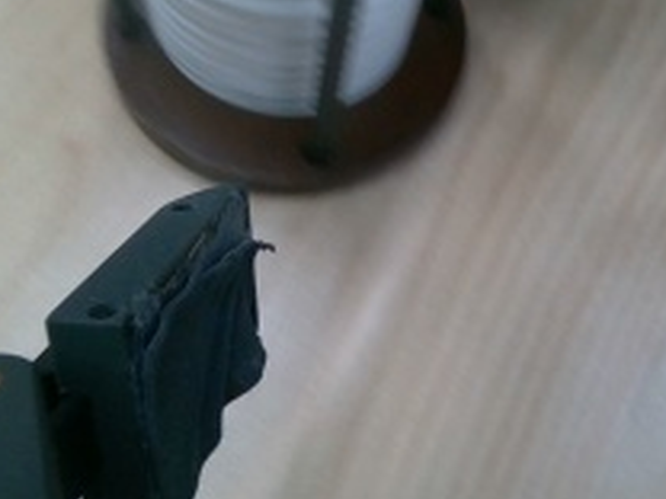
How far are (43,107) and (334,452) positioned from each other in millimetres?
126

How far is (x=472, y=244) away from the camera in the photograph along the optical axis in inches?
7.91

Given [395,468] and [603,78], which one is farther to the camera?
[603,78]

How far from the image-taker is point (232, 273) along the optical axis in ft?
0.297

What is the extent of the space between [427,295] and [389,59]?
0.068m

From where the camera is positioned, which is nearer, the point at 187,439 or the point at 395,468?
the point at 187,439

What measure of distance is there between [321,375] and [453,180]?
2.75 inches

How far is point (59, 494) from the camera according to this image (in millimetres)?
58

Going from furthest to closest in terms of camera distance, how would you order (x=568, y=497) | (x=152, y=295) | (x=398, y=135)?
1. (x=398, y=135)
2. (x=568, y=497)
3. (x=152, y=295)

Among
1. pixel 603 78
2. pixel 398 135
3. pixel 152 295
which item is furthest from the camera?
pixel 603 78

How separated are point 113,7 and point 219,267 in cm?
13.9

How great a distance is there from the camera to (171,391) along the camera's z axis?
0.078 m

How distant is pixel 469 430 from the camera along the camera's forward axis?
0.183 meters

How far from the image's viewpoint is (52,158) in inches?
7.95

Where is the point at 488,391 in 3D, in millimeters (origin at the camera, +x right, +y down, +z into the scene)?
(42, 39, 187)

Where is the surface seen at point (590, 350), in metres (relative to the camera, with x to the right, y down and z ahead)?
(0.074, 0.029, 0.192)

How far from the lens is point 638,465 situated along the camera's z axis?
18.2 cm

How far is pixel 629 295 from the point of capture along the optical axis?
198mm

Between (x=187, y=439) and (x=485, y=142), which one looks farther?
(x=485, y=142)

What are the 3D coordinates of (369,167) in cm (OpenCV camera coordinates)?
(1.1, -2.3, 19.9)

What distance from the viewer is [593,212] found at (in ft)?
0.679

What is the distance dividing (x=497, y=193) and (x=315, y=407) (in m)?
0.083

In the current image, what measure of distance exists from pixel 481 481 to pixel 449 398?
0.074 feet
